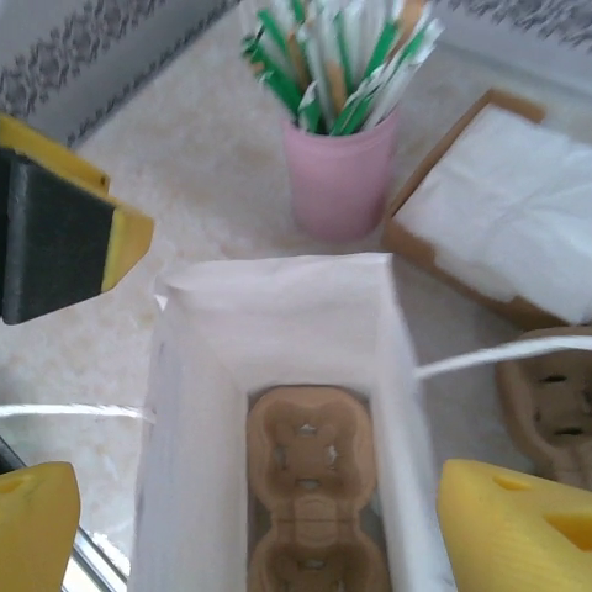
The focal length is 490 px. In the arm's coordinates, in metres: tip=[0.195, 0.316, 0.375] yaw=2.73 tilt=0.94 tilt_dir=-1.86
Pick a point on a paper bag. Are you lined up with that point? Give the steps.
Paper bag: pixel (246, 327)
Where the gripper would land if it went straight down: (325, 534)
Offset right in the image ≈ -0.035 m
Offset up in the image ≈ 0.112 m
Image right, in the arm's axes = (cos(yaw), sin(yaw)) = (cos(2.73), sin(2.73)) = (-0.916, 0.400)
Image up, in the arm's axes = (-sin(yaw), cos(yaw)) = (-0.400, -0.916)
Move = offset right × image right + offset up × image up = -0.035 × (-0.916, 0.400) + 0.112 × (-0.400, -0.916) = (-0.013, -0.117) m
Target = tip + move = (0.195, 0.316) + (-0.013, -0.117) = (0.182, 0.199) m
Length of the move = √((-0.013)² + (-0.117)²) = 0.118 m
Lined up (within 0.02 m)? 0.118 ≥ 0.02, so no
